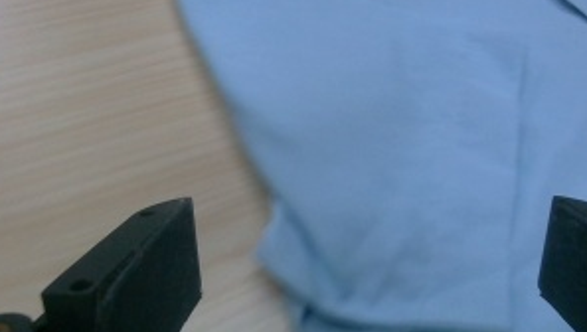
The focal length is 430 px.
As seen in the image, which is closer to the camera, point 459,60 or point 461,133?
point 461,133

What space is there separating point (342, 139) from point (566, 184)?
3.86 inches

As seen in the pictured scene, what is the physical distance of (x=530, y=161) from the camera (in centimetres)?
18.2

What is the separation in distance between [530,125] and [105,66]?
0.211 m

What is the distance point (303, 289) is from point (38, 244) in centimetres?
10.5

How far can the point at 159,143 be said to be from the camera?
198 mm

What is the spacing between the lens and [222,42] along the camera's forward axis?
0.224 meters

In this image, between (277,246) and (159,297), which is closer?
(159,297)

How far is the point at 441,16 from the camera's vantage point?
24.2 centimetres

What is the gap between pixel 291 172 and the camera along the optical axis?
0.171 metres

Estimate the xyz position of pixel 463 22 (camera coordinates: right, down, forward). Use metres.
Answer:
(0.096, -0.080, 0.239)

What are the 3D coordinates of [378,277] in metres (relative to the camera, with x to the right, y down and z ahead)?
(0.030, 0.039, 0.146)

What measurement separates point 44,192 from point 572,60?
262 millimetres

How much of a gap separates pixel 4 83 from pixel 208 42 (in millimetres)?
99

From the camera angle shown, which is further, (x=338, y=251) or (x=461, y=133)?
(x=461, y=133)

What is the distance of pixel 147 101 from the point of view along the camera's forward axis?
0.698 feet

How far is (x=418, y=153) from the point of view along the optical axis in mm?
180

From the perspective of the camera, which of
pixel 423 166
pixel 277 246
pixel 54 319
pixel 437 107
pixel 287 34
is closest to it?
pixel 54 319

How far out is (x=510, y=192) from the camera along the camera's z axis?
170 mm

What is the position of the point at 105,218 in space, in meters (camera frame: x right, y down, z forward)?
(-0.074, 0.021, 0.176)

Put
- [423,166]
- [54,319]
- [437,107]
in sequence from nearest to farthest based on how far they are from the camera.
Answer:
[54,319] < [423,166] < [437,107]

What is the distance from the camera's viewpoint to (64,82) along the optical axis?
22.1cm

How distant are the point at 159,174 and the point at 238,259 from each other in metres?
0.054
